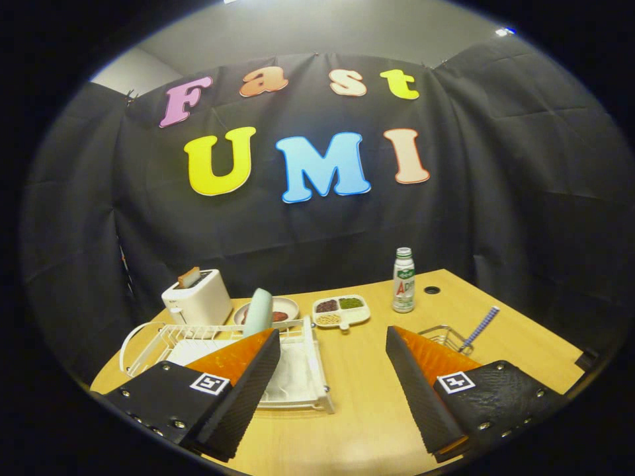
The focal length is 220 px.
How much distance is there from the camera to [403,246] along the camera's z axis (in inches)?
33.93

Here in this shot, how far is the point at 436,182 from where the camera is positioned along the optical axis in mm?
857

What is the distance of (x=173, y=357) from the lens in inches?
14.85

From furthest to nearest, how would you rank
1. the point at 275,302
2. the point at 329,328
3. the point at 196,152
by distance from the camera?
1. the point at 196,152
2. the point at 275,302
3. the point at 329,328

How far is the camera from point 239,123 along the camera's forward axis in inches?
30.00

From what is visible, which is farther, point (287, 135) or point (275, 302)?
point (287, 135)

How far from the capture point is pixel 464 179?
2.802 ft

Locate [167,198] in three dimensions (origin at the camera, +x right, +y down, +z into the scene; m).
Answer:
(-0.649, -0.203, 0.757)

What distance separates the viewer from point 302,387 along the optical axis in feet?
0.987

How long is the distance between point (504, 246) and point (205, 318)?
3.710ft

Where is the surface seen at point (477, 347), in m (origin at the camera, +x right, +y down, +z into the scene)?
(0.320, 0.254, 0.293)

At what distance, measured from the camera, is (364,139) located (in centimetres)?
81.5

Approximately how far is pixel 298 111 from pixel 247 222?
0.581 meters

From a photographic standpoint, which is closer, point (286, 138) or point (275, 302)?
point (275, 302)

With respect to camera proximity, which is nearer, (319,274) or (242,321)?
(242,321)

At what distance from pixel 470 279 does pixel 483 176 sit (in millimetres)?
598

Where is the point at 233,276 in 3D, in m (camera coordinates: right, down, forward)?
(-0.338, 0.173, 0.812)

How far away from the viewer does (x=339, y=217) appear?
0.830 meters

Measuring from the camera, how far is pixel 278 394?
285mm

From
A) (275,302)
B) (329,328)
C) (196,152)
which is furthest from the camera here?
(196,152)

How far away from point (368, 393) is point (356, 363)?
0.303ft

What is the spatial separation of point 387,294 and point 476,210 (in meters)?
0.669

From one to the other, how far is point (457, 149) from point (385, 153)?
16.48 inches
